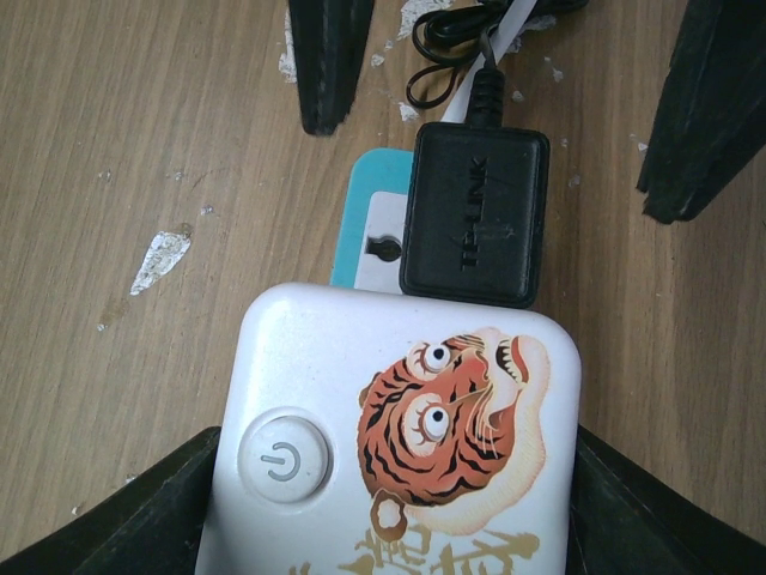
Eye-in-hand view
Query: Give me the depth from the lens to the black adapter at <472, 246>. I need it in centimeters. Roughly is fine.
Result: Close to 9 cm.
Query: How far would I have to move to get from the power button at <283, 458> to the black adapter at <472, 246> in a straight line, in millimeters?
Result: That's roughly 49 mm.
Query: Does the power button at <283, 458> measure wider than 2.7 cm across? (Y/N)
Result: N
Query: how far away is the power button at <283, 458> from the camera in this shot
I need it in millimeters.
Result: 71 mm from the camera.
